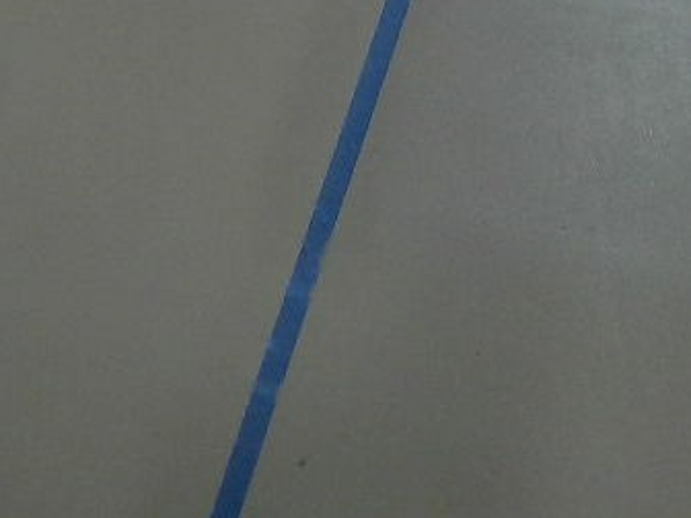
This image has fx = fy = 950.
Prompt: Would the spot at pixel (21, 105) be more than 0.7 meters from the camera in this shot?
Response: No

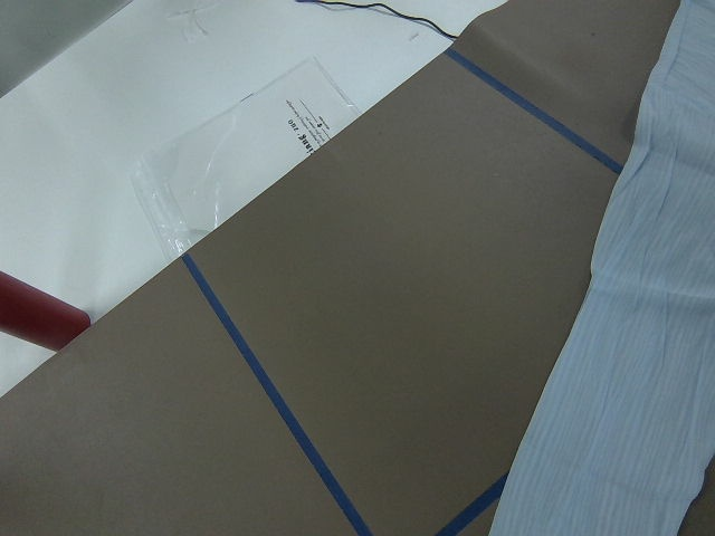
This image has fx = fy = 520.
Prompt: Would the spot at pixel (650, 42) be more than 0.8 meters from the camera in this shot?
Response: No

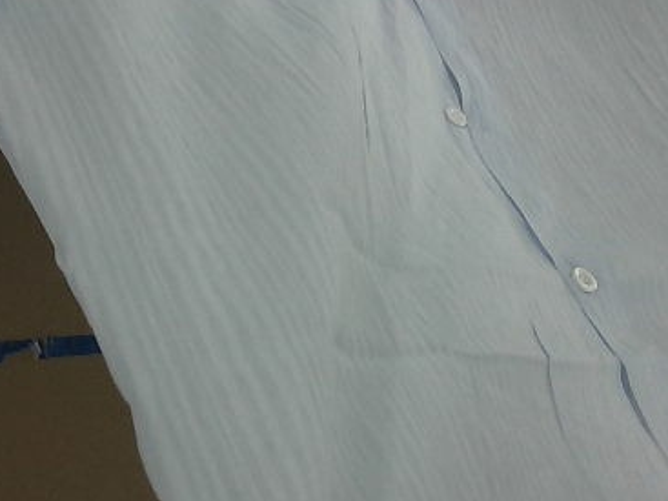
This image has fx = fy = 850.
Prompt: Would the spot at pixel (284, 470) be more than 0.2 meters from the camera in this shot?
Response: Yes

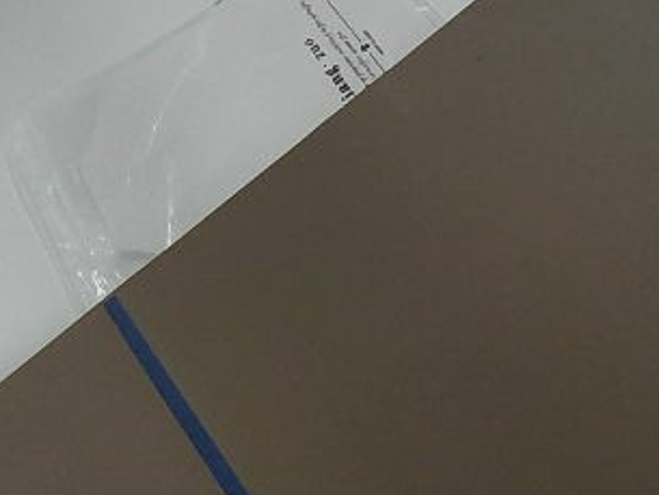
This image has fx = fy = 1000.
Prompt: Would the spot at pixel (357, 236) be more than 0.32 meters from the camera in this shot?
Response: Yes

